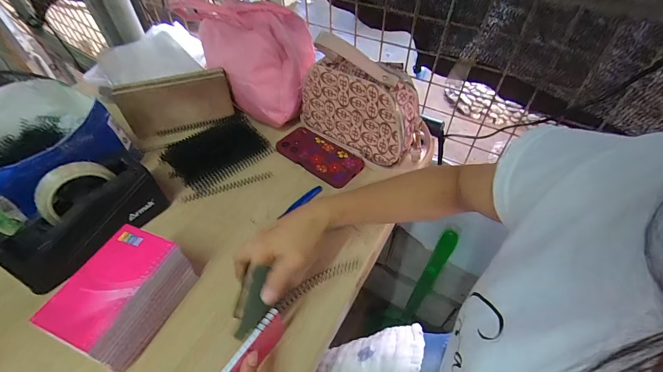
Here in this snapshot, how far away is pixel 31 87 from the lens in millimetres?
560

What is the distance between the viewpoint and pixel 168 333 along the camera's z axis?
0.411 m

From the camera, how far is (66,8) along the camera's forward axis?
111.4 cm

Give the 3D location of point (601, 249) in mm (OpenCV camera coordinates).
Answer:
(167, 40, 196)

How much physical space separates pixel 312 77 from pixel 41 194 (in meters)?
0.427

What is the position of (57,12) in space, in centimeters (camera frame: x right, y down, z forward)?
(-100.6, -63.7, 116.5)

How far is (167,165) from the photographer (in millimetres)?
580

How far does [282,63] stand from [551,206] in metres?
0.499

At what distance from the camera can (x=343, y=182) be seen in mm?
571

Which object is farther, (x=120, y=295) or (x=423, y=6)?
(x=423, y=6)

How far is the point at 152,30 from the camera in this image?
0.868 m

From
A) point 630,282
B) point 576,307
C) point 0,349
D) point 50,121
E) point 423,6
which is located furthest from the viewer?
point 50,121

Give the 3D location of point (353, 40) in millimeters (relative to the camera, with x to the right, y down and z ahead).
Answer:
(45, -302, 659)

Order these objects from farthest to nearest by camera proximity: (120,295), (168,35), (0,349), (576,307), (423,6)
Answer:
(168,35), (423,6), (0,349), (120,295), (576,307)

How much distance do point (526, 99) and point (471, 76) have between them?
0.101m

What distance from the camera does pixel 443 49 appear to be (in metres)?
0.564

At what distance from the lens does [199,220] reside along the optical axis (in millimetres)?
503

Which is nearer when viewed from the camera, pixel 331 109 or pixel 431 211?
pixel 431 211

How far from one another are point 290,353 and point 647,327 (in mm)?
331

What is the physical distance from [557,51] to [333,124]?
375mm

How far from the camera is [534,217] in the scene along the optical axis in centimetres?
25.3

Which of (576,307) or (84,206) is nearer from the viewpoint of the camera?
(576,307)

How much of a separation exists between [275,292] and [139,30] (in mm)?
958
